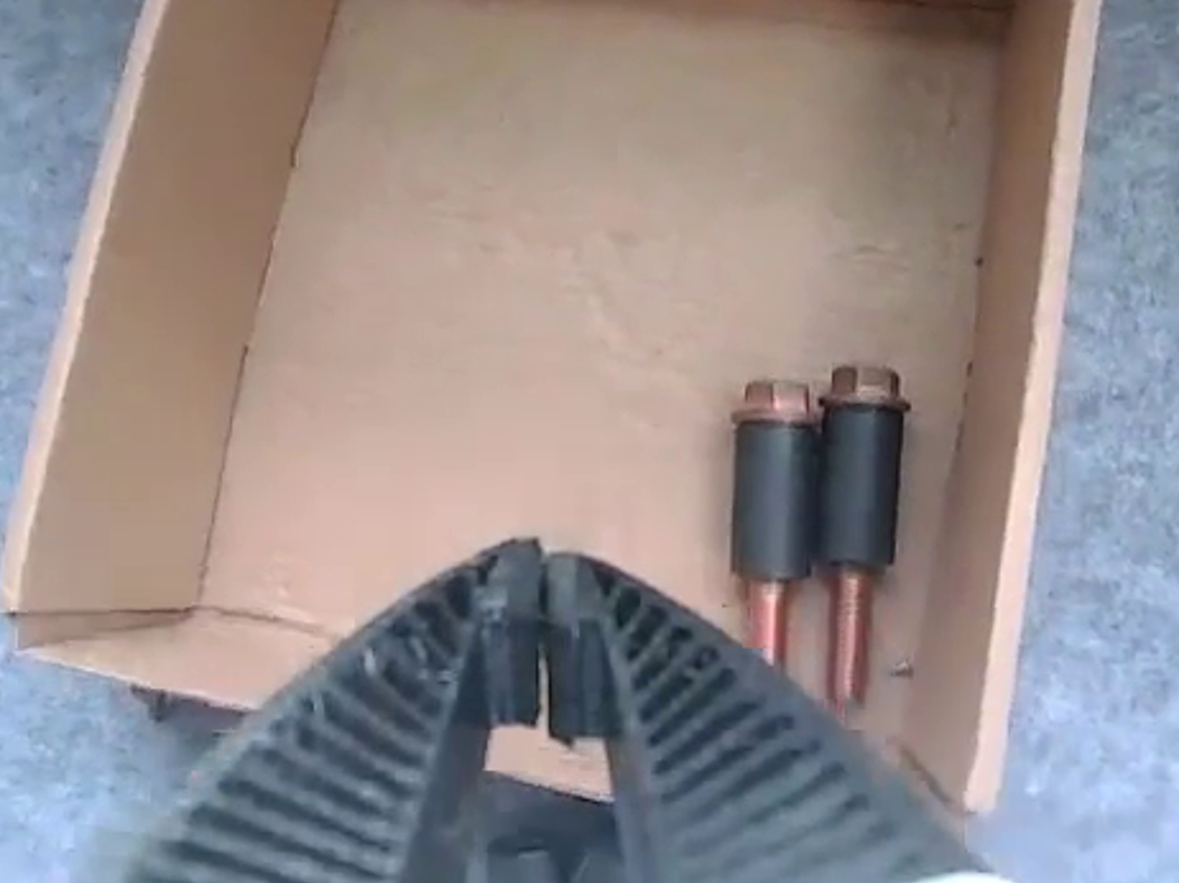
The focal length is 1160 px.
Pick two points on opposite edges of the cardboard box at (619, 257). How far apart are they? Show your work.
Actual size ≈ 18.9 cm
Edges: (96, 185), (1059, 319)
Size in the image = √((1059 - 96)² + (319 - 185)²) = 972 px
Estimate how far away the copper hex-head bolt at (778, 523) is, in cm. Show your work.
Actual size ≈ 1.8 cm
Edges: (733, 523), (815, 523)
Size in the image = 815 - 733 = 82 px
Depth = focal length × actual size / size in the image = 1160 × 1.8 / 82 = 25.5 cm
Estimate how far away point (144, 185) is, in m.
0.244
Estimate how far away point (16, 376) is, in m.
0.309
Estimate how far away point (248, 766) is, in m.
0.090
